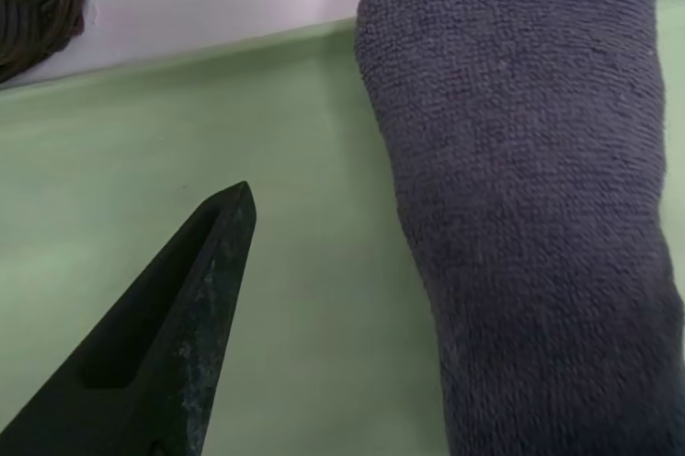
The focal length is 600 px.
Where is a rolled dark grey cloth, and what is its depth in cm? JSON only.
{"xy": [530, 239], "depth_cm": 10.7}
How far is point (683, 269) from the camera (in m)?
0.147
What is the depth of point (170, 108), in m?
0.157
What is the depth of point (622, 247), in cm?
10.6
